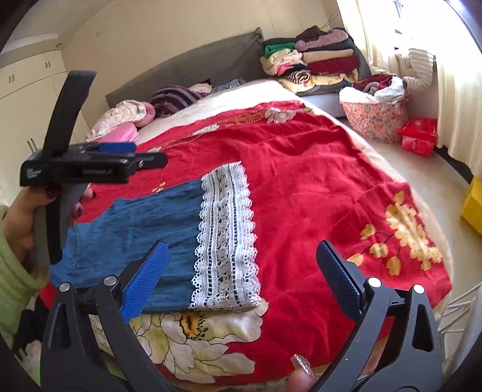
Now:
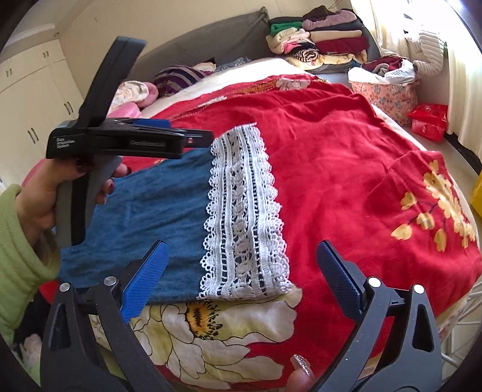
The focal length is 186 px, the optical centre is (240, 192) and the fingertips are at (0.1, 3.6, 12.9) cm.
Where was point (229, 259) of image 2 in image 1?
[214, 279]
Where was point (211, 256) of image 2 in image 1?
[200, 276]
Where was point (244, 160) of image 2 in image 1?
[228, 197]
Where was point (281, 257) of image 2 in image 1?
[251, 279]
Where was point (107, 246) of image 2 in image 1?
[113, 264]
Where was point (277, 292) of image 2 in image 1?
[250, 305]
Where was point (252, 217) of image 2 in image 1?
[231, 247]
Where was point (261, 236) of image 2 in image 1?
[237, 262]
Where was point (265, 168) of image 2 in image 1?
[245, 204]
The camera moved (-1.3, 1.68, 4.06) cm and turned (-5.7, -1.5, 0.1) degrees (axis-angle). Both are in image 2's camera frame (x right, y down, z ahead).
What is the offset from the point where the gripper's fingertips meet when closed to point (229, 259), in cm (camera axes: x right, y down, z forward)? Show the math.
Match in image 1: (214, 279)
Lens distortion: small
Corrected for the turn = (214, 279) rotated by (5.7, 1.5, -0.1) degrees = (220, 257)
Parallax in x = 220 − 229 = -9 px, too small to triangulate
Depth by eye ≈ 13.5 cm
Right of the camera ≈ -0.8 cm
Down from the camera ≈ 5.1 cm
Offset = (right, down, depth) − fingertips = (-0.8, 5.1, 13.5) − (0.1, 3.6, 12.9) = (-0.9, 1.5, 0.6) cm
Between the fingers? maybe
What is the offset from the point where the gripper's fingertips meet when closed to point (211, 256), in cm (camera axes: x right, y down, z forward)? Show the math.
Match in image 1: (200, 276)
Lens distortion: small
Corrected for the turn = (200, 276) rotated by (5.7, 1.5, -0.1) degrees = (207, 254)
Parallax in x = 207 − 211 = -4 px, too small to triangulate
Depth by eye ≈ 14.0 cm
Right of the camera ≈ -2.3 cm
Down from the camera ≈ 5.1 cm
Offset = (right, down, depth) − fingertips = (-2.3, 5.1, 14.0) − (0.1, 3.6, 12.9) = (-2.4, 1.5, 1.1) cm
Between the fingers? maybe
